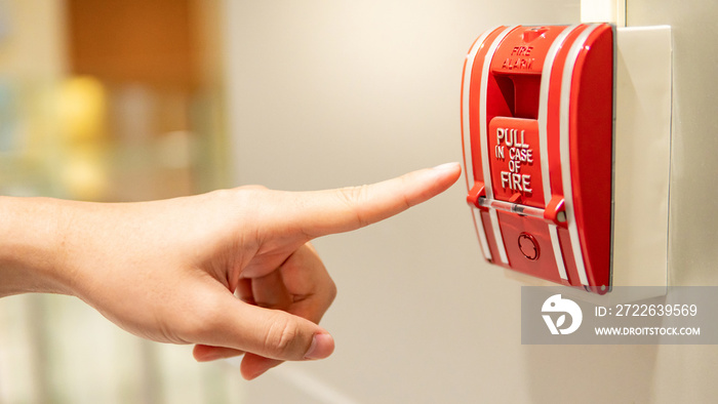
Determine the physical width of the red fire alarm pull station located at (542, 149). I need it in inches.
2.7 inches.
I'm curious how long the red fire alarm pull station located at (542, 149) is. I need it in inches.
4.6 inches.
